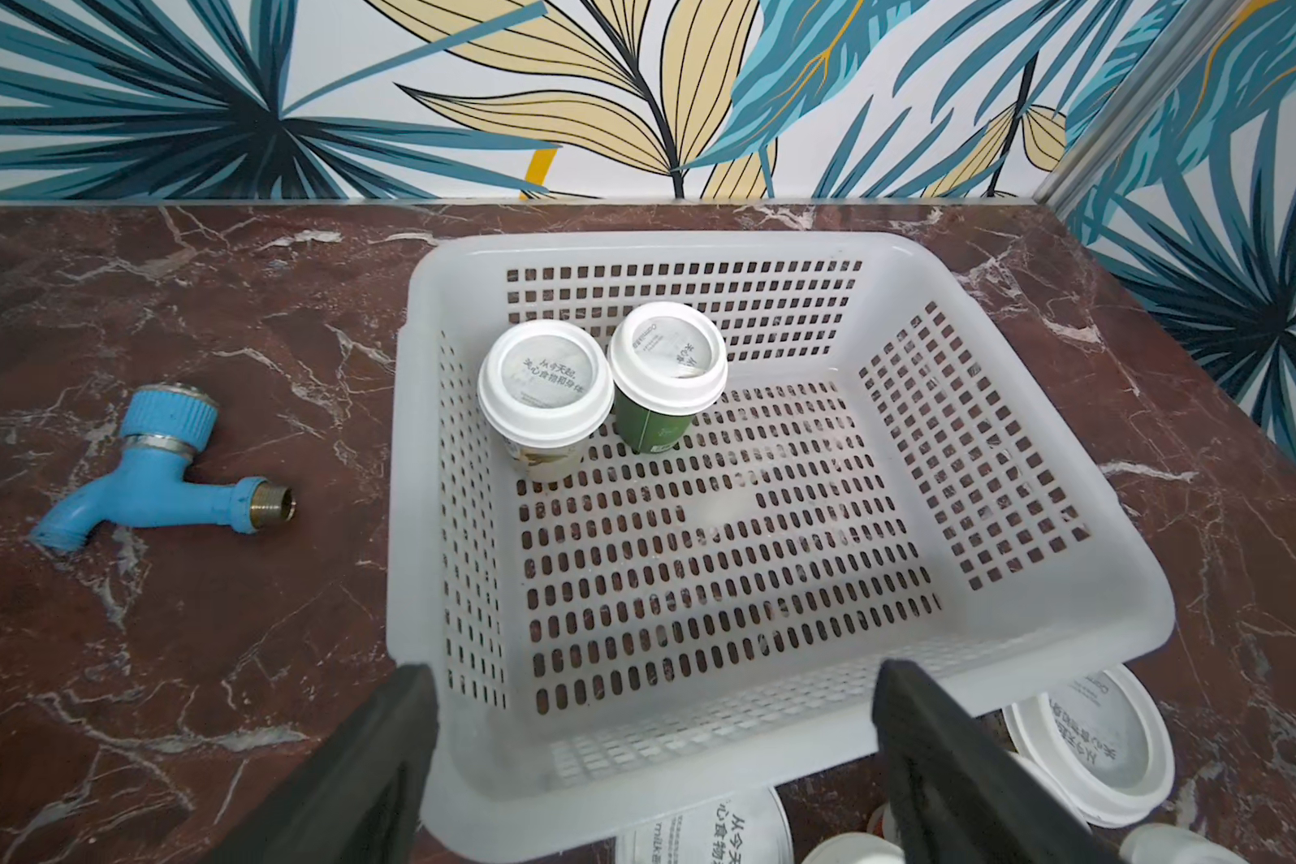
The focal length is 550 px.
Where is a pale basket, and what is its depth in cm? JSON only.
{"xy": [413, 398], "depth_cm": 24.5}
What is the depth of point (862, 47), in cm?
52.0
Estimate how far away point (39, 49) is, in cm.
35.8
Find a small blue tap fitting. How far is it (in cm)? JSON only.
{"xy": [152, 471], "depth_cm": 28.2}
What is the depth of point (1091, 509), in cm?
29.1
